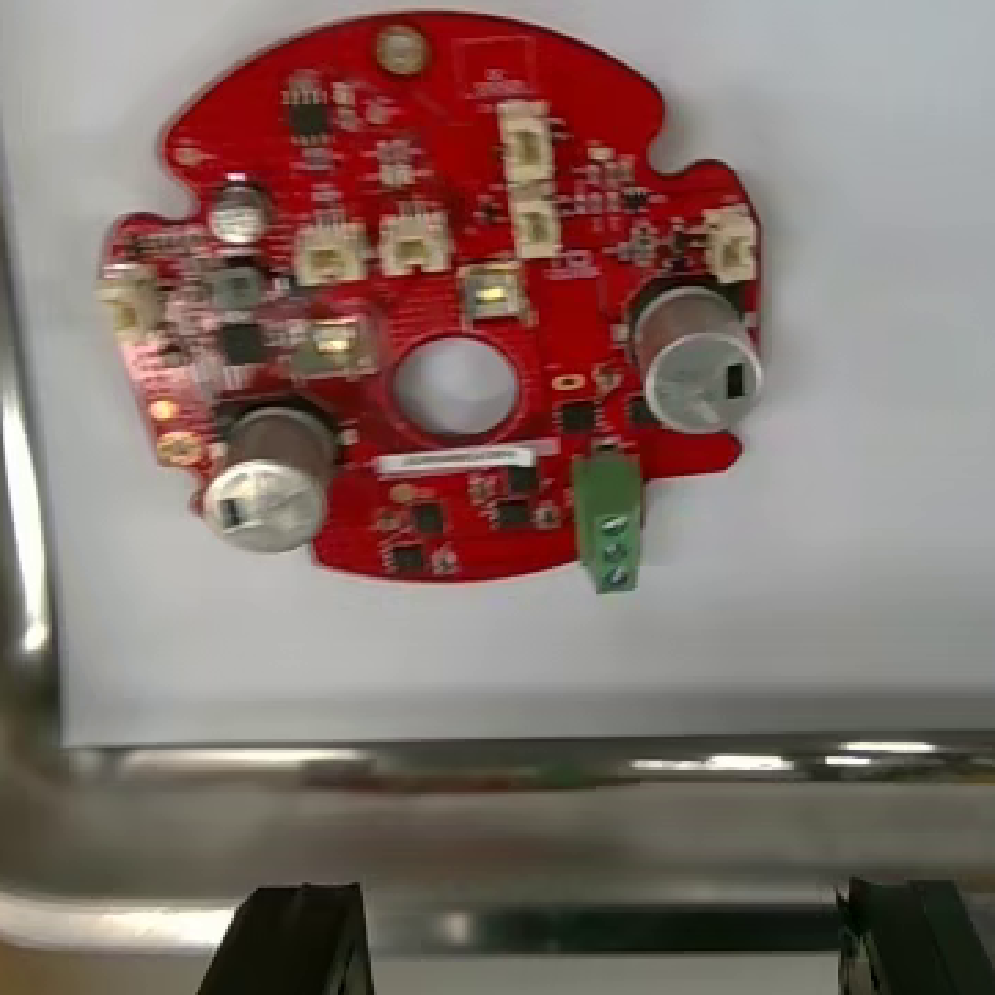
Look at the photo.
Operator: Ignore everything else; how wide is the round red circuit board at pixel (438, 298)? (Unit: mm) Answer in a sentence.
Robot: The width of the round red circuit board at pixel (438, 298) is 92 millimetres.
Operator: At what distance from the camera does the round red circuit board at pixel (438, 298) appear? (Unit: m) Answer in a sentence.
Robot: The round red circuit board at pixel (438, 298) is at a depth of 0.151 metres.
